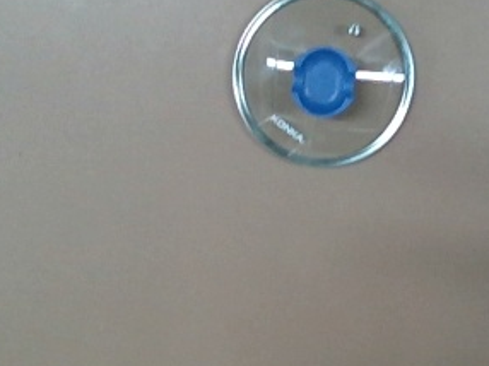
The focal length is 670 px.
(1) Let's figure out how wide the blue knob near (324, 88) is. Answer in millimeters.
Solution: 55 millimeters, roughly.
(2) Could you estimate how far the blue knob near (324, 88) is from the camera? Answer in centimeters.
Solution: It's about 58.9 centimeters away.
